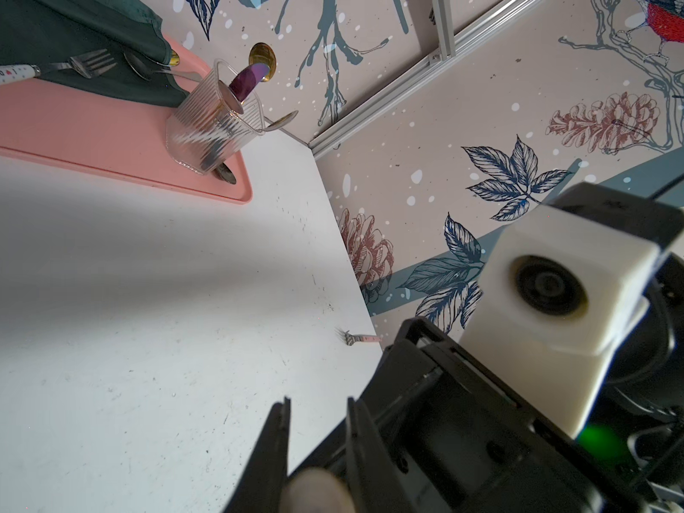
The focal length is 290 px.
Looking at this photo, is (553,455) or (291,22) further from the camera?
(291,22)

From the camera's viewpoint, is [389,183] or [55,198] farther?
[389,183]

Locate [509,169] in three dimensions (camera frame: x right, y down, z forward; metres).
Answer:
(0.385, -0.191, 0.701)

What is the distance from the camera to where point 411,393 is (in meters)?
0.12

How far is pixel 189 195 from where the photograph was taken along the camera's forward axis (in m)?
0.37

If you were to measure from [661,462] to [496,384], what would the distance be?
134mm

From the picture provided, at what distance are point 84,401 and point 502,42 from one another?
37.18 inches

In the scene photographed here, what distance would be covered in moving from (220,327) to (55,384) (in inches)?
6.33

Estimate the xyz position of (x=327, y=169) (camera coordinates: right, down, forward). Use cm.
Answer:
(-4.9, -25.5, 90.0)

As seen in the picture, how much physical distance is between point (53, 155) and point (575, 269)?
378 mm

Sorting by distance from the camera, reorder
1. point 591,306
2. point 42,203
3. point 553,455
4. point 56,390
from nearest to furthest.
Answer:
point 591,306 → point 553,455 → point 56,390 → point 42,203

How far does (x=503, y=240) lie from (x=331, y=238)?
64.6 centimetres

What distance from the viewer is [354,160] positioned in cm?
86.3

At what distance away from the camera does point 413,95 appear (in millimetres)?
784

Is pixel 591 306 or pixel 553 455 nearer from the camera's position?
pixel 591 306

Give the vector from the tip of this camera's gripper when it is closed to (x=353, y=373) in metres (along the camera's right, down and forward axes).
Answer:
(0.028, 0.171, 0.489)

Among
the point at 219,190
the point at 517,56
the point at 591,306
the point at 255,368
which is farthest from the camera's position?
the point at 517,56

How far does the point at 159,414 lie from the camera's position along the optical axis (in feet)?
0.83

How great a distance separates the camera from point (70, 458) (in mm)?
191

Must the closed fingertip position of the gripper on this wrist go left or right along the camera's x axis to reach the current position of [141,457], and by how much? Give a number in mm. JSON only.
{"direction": "left", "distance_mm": 159}

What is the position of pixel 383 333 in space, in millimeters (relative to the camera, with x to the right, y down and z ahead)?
(113, 204, 839)

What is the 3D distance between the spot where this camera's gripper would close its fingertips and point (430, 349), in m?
0.07

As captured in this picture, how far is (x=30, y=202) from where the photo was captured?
219 mm

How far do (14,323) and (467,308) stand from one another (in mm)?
783

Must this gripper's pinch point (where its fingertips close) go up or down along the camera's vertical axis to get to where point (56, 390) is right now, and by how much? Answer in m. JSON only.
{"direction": "down", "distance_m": 0.043}

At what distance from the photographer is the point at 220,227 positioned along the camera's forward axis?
40.3cm

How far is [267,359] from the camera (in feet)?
1.29
